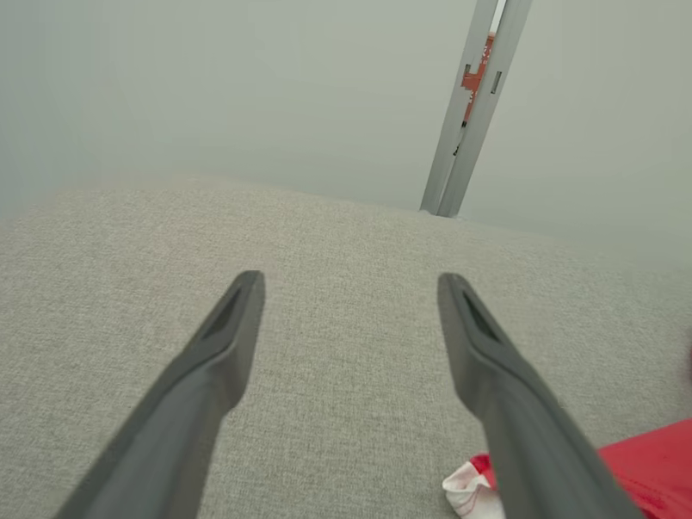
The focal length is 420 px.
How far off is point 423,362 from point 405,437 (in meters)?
0.056

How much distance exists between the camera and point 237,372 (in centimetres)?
8.3

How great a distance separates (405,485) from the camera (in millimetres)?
199

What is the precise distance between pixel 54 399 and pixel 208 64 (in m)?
0.619

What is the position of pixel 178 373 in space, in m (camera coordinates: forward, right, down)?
(0.074, -0.030, 0.021)

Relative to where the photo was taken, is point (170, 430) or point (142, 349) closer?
point (170, 430)

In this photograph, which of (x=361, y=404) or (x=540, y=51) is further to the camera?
(x=540, y=51)

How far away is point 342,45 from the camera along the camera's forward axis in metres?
0.664

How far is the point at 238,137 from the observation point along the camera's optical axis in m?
0.741

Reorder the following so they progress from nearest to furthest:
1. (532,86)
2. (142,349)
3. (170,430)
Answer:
(170,430), (142,349), (532,86)

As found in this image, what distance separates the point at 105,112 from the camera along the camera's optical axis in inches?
28.32

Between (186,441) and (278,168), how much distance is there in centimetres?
73.6

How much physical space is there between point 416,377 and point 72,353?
0.198 metres

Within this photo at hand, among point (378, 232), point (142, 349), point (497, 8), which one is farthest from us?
point (497, 8)

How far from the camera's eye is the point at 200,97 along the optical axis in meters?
0.706

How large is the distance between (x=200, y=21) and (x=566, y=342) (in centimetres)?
67.5

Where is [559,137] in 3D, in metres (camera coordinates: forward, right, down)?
(0.731, 0.370, -0.213)

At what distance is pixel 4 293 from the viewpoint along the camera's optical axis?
0.865ft

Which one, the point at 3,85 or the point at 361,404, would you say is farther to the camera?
the point at 3,85

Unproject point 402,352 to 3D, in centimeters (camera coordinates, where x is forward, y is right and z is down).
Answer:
(26.7, 3.6, 5.9)

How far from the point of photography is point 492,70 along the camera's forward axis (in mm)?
681

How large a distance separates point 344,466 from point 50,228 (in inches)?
12.17

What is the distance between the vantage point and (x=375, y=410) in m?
0.229
